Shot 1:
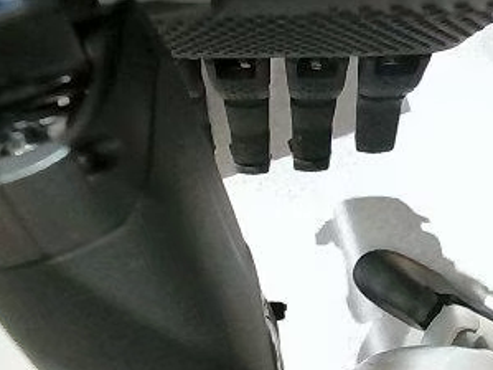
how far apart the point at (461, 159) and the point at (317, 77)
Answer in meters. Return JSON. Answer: {"answer_m": 0.541}
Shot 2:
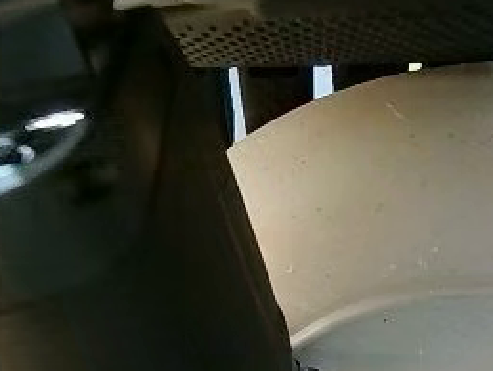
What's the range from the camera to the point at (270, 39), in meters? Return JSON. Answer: {"answer_m": 0.079}
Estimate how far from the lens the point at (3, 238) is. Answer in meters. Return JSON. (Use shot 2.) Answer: {"answer_m": 0.054}
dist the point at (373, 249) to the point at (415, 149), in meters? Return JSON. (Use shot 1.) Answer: {"answer_m": 0.139}
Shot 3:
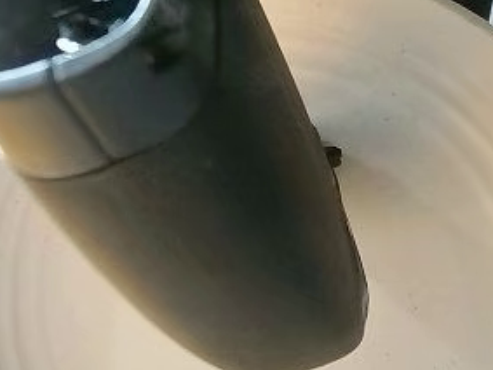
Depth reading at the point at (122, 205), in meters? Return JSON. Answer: {"answer_m": 0.067}
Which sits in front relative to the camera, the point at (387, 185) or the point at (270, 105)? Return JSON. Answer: {"answer": "point at (270, 105)"}
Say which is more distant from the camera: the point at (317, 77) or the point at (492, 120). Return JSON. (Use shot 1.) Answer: {"answer": "point at (492, 120)"}
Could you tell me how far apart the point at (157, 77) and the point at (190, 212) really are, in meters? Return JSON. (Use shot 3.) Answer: {"answer_m": 0.019}
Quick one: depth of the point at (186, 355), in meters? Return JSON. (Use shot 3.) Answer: {"answer_m": 0.163}
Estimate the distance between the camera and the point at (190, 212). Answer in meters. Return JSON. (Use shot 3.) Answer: {"answer_m": 0.068}
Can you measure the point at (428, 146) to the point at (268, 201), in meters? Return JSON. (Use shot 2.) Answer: {"answer_m": 0.030}
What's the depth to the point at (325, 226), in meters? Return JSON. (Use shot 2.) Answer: {"answer_m": 0.100}
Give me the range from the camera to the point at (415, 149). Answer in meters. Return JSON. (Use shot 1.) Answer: {"answer_m": 0.644}
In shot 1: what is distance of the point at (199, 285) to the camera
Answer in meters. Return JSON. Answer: {"answer_m": 0.062}
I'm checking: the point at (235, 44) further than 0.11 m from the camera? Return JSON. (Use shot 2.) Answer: {"answer": false}
